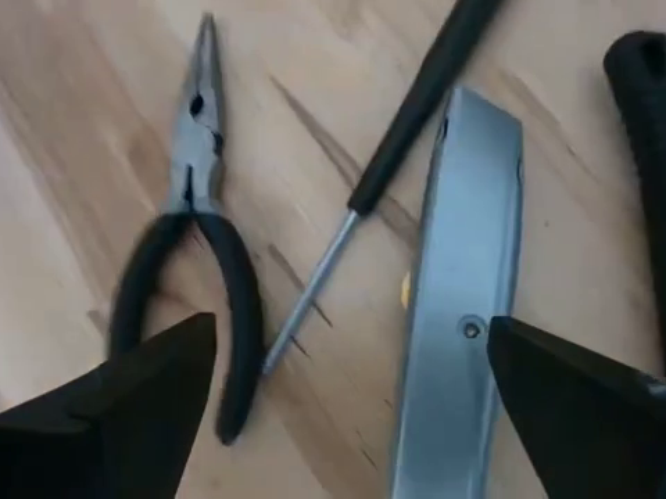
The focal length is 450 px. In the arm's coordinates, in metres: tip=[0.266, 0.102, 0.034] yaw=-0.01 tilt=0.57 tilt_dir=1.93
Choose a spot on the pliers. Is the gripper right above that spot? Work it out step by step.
Pliers: pixel (236, 276)
Going straight down, the gripper lands at: (373, 327)
Offset right in the image ≈ -0.045 m
Offset up in the image ≈ 0.017 m
Image right, in the arm's axes = (cos(yaw), sin(yaw)) = (cos(-0.01), sin(-0.01)) = (1.000, -0.010)
Image up, in the arm's axes = (-sin(yaw), cos(yaw)) = (0.010, 1.000)
Move = offset right · image right + offset up · image up = -0.045 · (1.000, -0.010) + 0.017 · (0.010, 1.000) = (-0.045, 0.017) m
Goal = tip + move = (0.266, 0.102) + (-0.045, 0.017) = (0.221, 0.119) m
Length of the move = √((-0.045)² + 0.017²) = 0.048 m
Lined up (within 0.02 m)? 0.048 ≥ 0.02, so no
